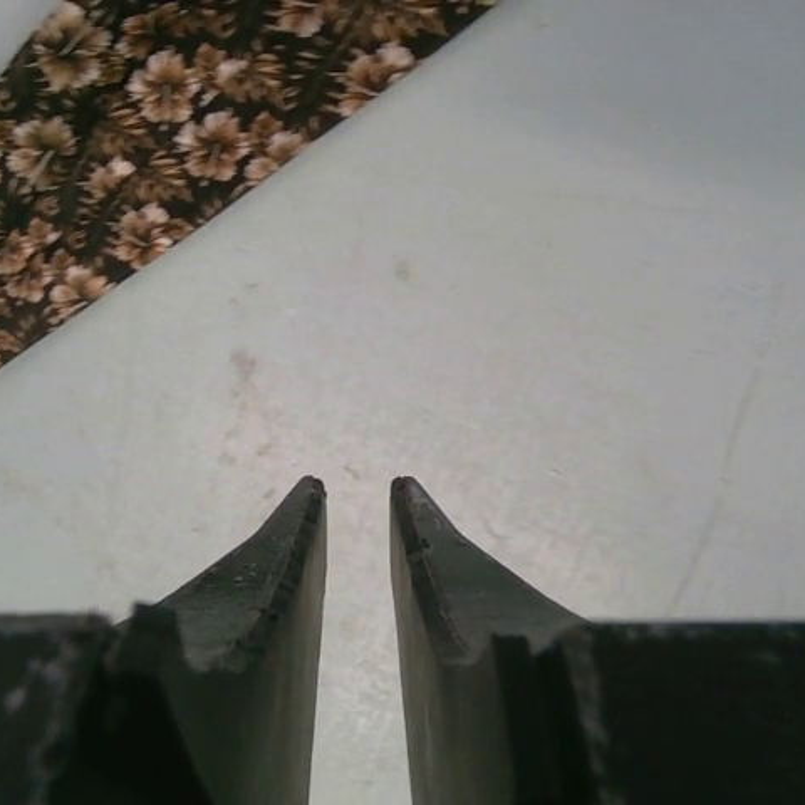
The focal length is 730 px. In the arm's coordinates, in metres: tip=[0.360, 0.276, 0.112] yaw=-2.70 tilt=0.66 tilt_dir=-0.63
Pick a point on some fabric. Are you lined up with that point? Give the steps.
Fabric: pixel (151, 104)
Spot straight below the gripper: (466, 365)
Offset right in the picture: about -0.106 m
Offset up in the picture: about 0.085 m
Picture right, in the arm's axes = (cos(yaw), sin(yaw)) = (cos(-2.70), sin(-2.70)) = (-0.904, -0.427)
Picture up, in the arm's axes = (-sin(yaw), cos(yaw)) = (0.427, -0.904)
Move = offset right * picture right + offset up * picture up = -0.106 * (-0.904, -0.427) + 0.085 * (0.427, -0.904) = (0.132, -0.032) m
Goal = tip + move = (0.360, 0.276) + (0.132, -0.032) = (0.492, 0.244) m
Length of the move = sqrt(0.132^2 + (-0.032)^2) = 0.136 m
Lined up (within 0.02 m)? 0.136 >= 0.02, so no
